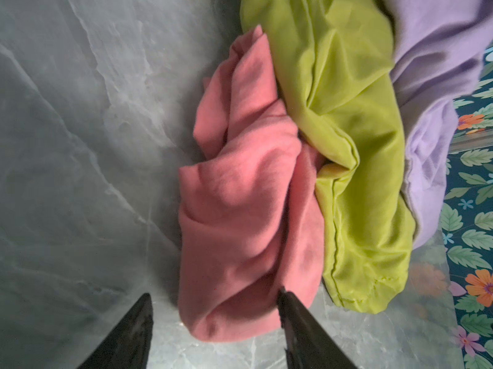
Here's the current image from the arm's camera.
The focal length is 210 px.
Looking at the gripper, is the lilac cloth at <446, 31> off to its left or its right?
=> In this image, the lilac cloth at <446, 31> sits on the gripper's right.
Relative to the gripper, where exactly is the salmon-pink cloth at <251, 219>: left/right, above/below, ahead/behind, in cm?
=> Relative to the gripper's fingertips, the salmon-pink cloth at <251, 219> is positioned 1.6 cm to the right, 2.8 cm up and 2.3 cm forward.
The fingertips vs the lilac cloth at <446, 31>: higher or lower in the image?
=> In the image, the fingertips appear lower than the lilac cloth at <446, 31>.
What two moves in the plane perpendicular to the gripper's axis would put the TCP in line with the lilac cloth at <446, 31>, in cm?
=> The sideways and vertical offset from the gripper's axis to the lilac cloth at <446, 31> is 12.8 cm to the right and 10.8 cm up.
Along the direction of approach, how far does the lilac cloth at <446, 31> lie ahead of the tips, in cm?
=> Along the gripper's pointing direction, the lilac cloth at <446, 31> lies ahead of the fingertips by 7.7 cm.
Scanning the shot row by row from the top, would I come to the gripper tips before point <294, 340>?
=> Yes.
